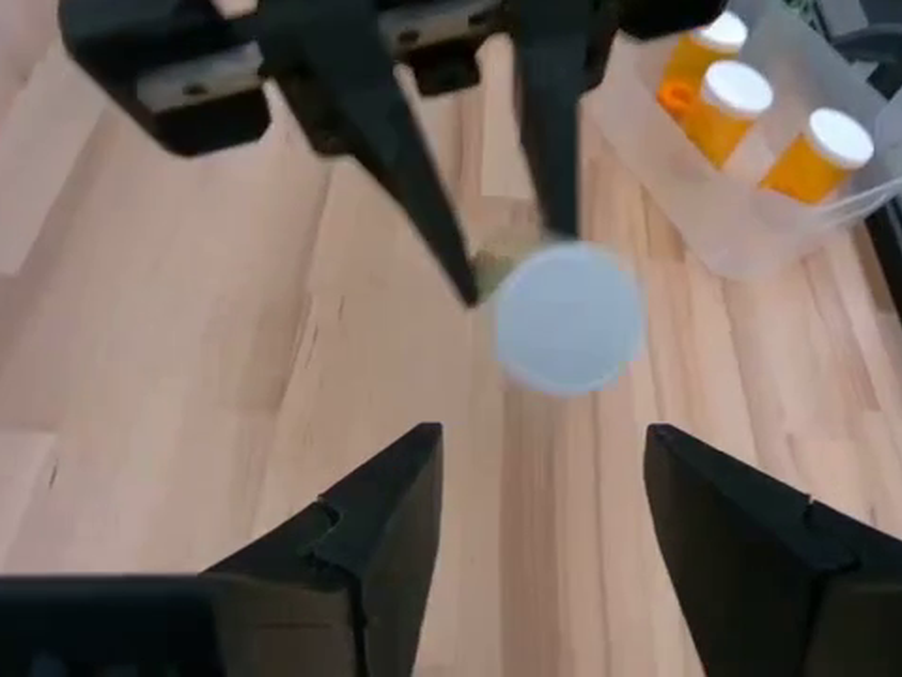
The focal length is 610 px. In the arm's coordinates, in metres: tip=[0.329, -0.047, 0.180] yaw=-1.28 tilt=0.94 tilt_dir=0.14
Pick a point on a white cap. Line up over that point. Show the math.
White cap: at (568, 314)
Spot straight below the gripper: (433, 611)
Gap right in the picture ≈ -0.001 m
Gap up in the picture ≈ 0.019 m
Picture right, in the arm's axes = (cos(yaw), sin(yaw)) = (cos(-1.28), sin(-1.28)) = (0.287, -0.958)
Picture up, in the arm's axes = (-sin(yaw), cos(yaw)) = (0.958, 0.287)
Move = gap right × picture right + gap up × picture up = -0.001 × (0.287, -0.958) + 0.019 × (0.958, 0.287) = (0.018, 0.006) m
Target = tip + move = (0.329, -0.047) + (0.018, 0.006) = (0.347, -0.041) m
Distance to move = √(0.018² + 0.006²) = 0.019 m
Lined up already (within 0.02 m)? 0.019 < 0.02, so yes
